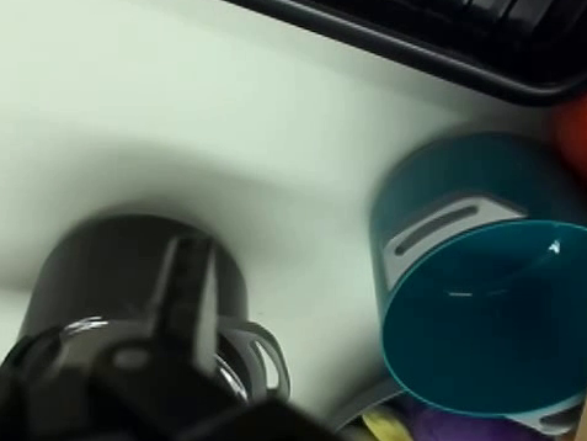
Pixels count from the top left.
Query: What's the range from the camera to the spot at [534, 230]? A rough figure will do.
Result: 45 centimetres
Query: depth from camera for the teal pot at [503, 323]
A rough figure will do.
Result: 46 centimetres
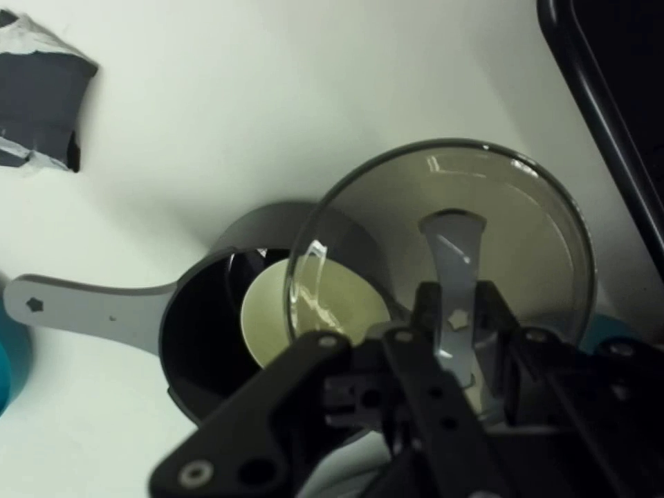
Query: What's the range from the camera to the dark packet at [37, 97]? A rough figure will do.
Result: 27 centimetres
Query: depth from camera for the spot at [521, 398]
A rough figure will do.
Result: 12 centimetres
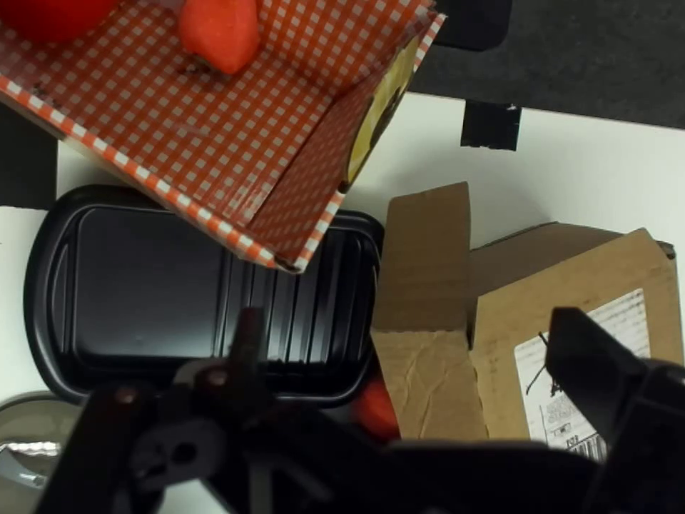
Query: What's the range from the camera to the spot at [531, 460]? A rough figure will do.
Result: 9 centimetres
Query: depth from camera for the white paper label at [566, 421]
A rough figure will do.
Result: 33 centimetres
